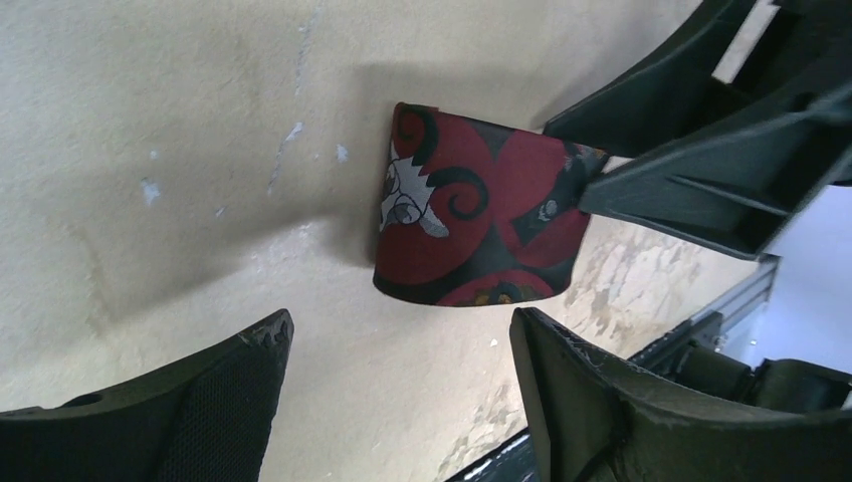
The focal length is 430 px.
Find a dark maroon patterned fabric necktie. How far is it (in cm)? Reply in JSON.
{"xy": [483, 223], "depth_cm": 16.7}
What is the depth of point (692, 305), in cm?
49.3
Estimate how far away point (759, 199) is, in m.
0.173
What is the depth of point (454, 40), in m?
0.198
